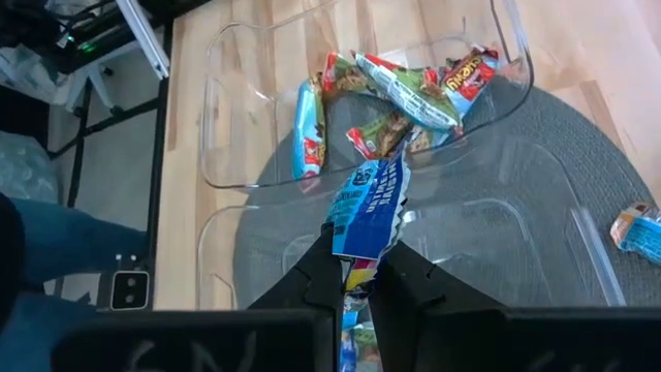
<question>Is distance camera to the blue granola bar seen at (369, 207) smaller than 5 centimetres?
Options: No | Yes</question>
<answer>No</answer>
<question>Is distance camera to the spot at (347, 334) smaller than 20 centimetres?
Options: Yes | No</question>
<answer>No</answer>
<question>Is distance camera to the spot at (252, 200) smaller than 31 centimetres?
Options: No | Yes</question>
<answer>No</answer>
